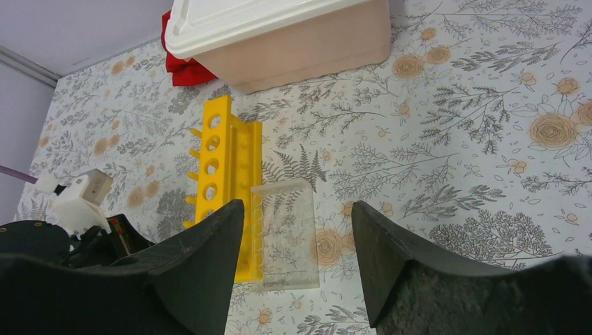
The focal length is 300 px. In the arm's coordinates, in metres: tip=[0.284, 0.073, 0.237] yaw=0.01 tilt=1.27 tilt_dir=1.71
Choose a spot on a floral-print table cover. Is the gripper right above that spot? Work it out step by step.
Floral-print table cover: pixel (440, 134)
Going straight down, the gripper lands at: (379, 252)
Error right in the picture ≈ 0.086 m
Error up in the picture ≈ 0.135 m
Picture right, in the arm's axes = (cos(yaw), sin(yaw)) = (cos(0.01), sin(0.01)) = (1.000, 0.010)
Picture up, in the arm's axes = (-sin(yaw), cos(yaw)) = (-0.010, 1.000)
Move = error right * picture right + error up * picture up = 0.086 * (1.000, 0.010) + 0.135 * (-0.010, 1.000) = (0.085, 0.136) m
Goal = tip + move = (0.284, 0.073) + (0.085, 0.136) = (0.369, 0.209) m
Length of the move = sqrt(0.085^2 + 0.136^2) = 0.160 m
Lined up (within 0.02 m)? 0.160 >= 0.02, so no
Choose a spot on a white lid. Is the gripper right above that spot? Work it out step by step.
White lid: pixel (210, 24)
Going straight down, the gripper lands at: (379, 252)
Error right in the picture ≈ -0.145 m
Error up in the picture ≈ 0.254 m
Picture right, in the arm's axes = (cos(yaw), sin(yaw)) = (cos(0.01), sin(0.01)) = (1.000, 0.010)
Picture up, in the arm's axes = (-sin(yaw), cos(yaw)) = (-0.010, 1.000)
Move = error right * picture right + error up * picture up = -0.145 * (1.000, 0.010) + 0.254 * (-0.010, 1.000) = (-0.148, 0.253) m
Goal = tip + move = (0.284, 0.073) + (-0.148, 0.253) = (0.136, 0.326) m
Length of the move = sqrt((-0.148)^2 + 0.253^2) = 0.293 m
Lined up (within 0.02 m)? 0.293 >= 0.02, so no
